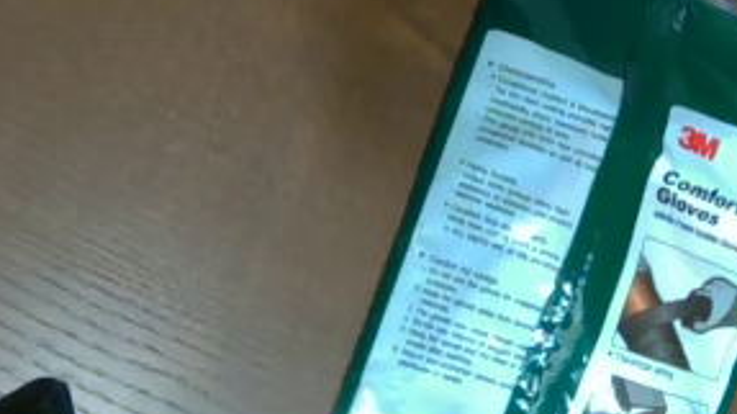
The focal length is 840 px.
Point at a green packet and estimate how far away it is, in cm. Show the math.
Pixel: (638, 129)
Edge pixels: (391, 257), (736, 382)
Apparent span = √((736 − 391)² + (382 − 257)²) = 367 px
Physical span ≈ 13.3 cm
Depth = focal length × physical span / apparent span = 840 × 13.3 / 367 = 30.4 cm
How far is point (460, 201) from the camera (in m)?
0.282
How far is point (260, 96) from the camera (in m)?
0.282
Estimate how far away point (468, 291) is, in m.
0.279
